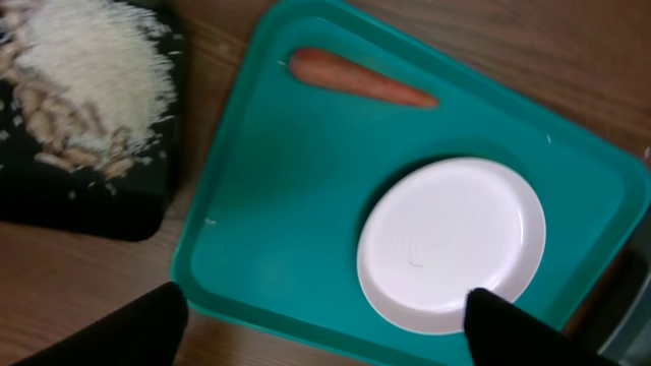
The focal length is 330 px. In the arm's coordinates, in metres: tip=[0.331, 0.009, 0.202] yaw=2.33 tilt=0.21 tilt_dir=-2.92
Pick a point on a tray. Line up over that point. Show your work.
Tray: pixel (315, 146)
Where the gripper would land: (300, 157)
Offset right in the image: about 0.013 m
Offset up in the image: about 0.010 m
Image right, in the arm's axes = (cos(yaw), sin(yaw)) = (cos(2.33), sin(2.33)) = (-0.688, 0.725)
Image up, in the arm's axes = (-sin(yaw), cos(yaw)) = (-0.725, -0.688)
Move = offset right * image right + offset up * image up = 0.013 * (-0.688, 0.725) + 0.010 * (-0.725, -0.688) = (-0.016, 0.003) m
Target = tip + move = (0.331, 0.009) + (-0.016, 0.003) = (0.315, 0.012) m
Distance to move = sqrt((-0.016)^2 + 0.003^2) = 0.016 m
Lined up before moving (within 0.02 m)? 0.016 < 0.02, so yes
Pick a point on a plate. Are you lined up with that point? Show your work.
Plate: pixel (455, 232)
Where the gripper would land: (300, 157)
Offset right in the image: about 0.153 m
Offset up in the image: about -0.077 m
Image right, in the arm's axes = (cos(yaw), sin(yaw)) = (cos(2.33), sin(2.33)) = (-0.688, 0.725)
Image up, in the arm's axes = (-sin(yaw), cos(yaw)) = (-0.725, -0.688)
Move = offset right * image right + offset up * image up = 0.153 * (-0.688, 0.725) + (-0.077) * (-0.725, -0.688) = (-0.049, 0.164) m
Target = tip + move = (0.331, 0.009) + (-0.049, 0.164) = (0.282, 0.173) m
Distance to move = sqrt((-0.049)^2 + 0.164^2) = 0.171 m
Lined up (within 0.02 m)? 0.171 >= 0.02, so no
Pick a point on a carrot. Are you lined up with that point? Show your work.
Carrot: pixel (321, 69)
Where the gripper would land: (300, 157)
Offset right in the image: about 0.016 m
Offset up in the image: about 0.073 m
Image right, in the arm's axes = (cos(yaw), sin(yaw)) = (cos(2.33), sin(2.33)) = (-0.688, 0.725)
Image up, in the arm's axes = (-sin(yaw), cos(yaw)) = (-0.725, -0.688)
Move = offset right * image right + offset up * image up = 0.016 * (-0.688, 0.725) + 0.073 * (-0.725, -0.688) = (-0.064, -0.039) m
Target = tip + move = (0.331, 0.009) + (-0.064, -0.039) = (0.267, -0.030) m
Distance to move = sqrt((-0.064)^2 + (-0.039)^2) = 0.075 m
Lined up (within 0.02 m)? 0.075 >= 0.02, so no
